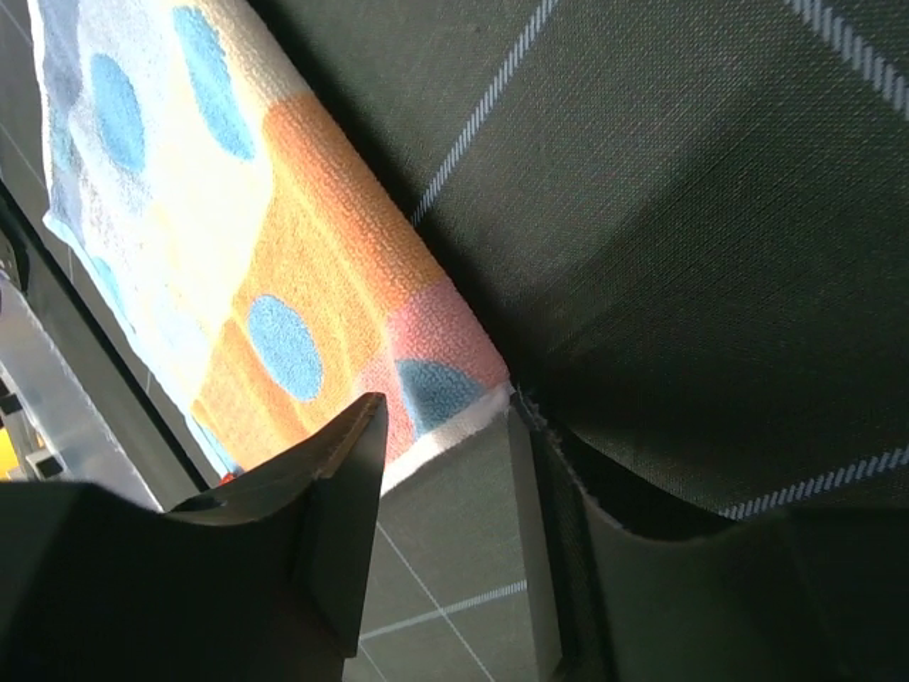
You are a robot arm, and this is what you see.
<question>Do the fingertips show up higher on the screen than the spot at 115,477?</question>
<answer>yes</answer>
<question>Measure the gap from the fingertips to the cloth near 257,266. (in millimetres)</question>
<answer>97</answer>
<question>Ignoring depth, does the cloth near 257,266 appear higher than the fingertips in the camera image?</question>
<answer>yes</answer>
